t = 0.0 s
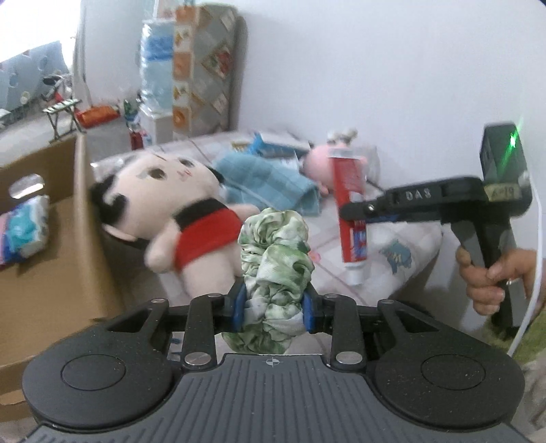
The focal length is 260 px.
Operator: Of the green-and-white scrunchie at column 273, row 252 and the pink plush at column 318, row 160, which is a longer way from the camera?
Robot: the pink plush
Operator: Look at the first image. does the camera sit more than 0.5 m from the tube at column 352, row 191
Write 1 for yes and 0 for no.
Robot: 0
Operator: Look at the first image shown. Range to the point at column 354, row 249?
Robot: 0.261 m
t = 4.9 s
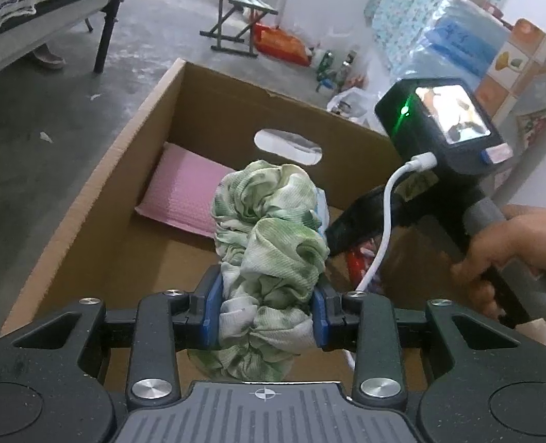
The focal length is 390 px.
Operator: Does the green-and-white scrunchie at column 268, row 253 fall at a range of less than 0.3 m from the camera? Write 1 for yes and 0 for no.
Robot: 1
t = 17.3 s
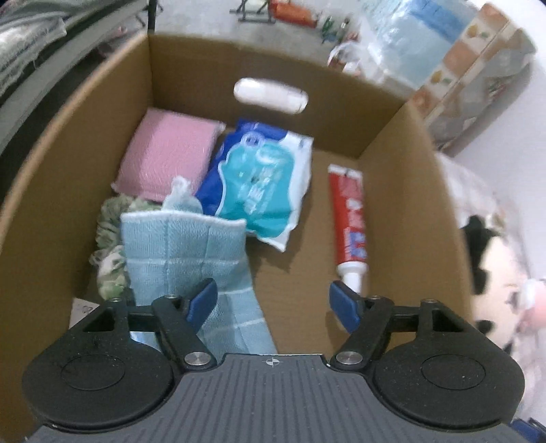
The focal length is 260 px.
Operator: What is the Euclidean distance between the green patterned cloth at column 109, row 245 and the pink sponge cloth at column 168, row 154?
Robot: 0.096 m
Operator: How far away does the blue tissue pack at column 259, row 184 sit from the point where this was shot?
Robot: 0.194 m
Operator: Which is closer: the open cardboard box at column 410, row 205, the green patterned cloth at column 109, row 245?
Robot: the green patterned cloth
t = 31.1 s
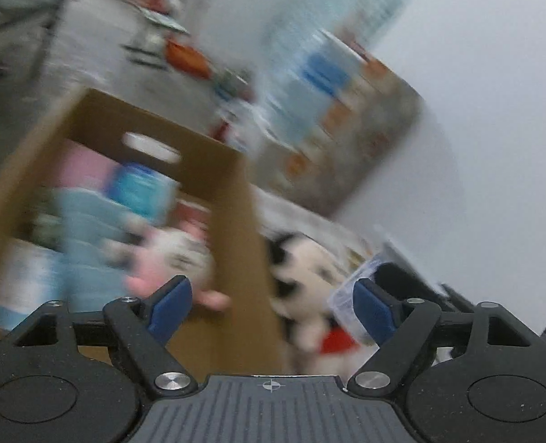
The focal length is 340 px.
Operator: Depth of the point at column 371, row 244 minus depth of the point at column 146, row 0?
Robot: -1.793 m
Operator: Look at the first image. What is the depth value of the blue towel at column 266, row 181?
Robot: 0.378 m
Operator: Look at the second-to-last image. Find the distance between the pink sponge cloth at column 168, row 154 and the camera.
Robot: 0.211 m
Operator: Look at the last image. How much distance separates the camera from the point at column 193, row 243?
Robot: 0.376 m
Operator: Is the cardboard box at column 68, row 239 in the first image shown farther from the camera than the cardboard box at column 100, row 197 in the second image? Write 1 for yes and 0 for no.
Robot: 1
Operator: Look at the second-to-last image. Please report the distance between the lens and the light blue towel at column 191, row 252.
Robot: 0.152 m
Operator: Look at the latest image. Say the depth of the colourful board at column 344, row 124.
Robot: 0.891 m
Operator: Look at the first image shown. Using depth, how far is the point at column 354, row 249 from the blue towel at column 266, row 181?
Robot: 0.177 m
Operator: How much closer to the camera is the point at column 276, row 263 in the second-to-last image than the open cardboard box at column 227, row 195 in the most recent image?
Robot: 0.280 m
